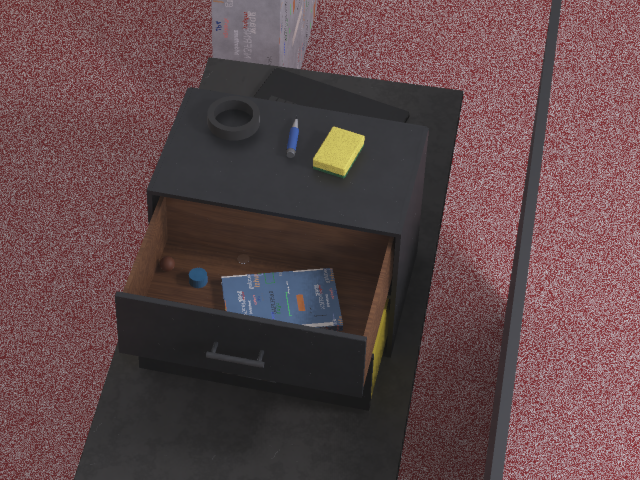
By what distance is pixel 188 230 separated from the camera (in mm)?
3606

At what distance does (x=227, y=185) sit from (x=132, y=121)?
5.670 ft

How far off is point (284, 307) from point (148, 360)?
0.304m

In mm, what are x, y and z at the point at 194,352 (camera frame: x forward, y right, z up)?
(3390, -226, -203)

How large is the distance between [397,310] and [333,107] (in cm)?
68.2

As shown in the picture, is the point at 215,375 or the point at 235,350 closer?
the point at 235,350

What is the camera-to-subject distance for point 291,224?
3.533m

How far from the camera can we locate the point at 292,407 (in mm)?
3590

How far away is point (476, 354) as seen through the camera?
15.217 feet

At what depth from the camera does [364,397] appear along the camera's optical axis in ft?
11.645

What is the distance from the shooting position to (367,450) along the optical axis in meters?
3.524

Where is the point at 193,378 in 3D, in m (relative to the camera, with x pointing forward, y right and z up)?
(3.633, -0.244, -0.267)

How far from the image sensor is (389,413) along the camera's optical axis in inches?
141.20

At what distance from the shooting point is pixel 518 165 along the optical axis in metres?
5.107

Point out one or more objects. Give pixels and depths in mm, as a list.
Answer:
- marker (292, 139): 3573 mm
- book (286, 297): 3518 mm

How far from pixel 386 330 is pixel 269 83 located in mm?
793

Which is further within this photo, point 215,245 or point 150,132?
point 150,132

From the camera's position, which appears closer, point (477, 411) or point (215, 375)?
point (215, 375)
